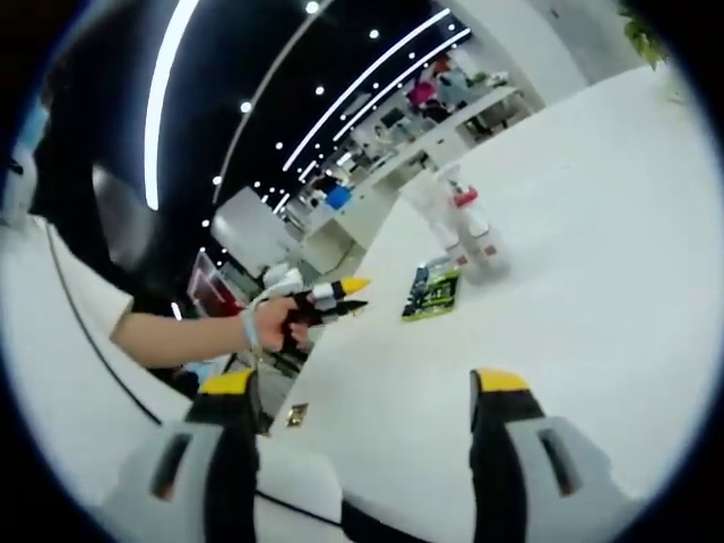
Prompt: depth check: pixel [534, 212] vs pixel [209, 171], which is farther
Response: pixel [209, 171]

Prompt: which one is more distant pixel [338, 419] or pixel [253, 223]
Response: pixel [253, 223]

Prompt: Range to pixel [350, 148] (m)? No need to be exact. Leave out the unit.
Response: 5.2

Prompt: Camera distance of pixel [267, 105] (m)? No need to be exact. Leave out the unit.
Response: 2.8

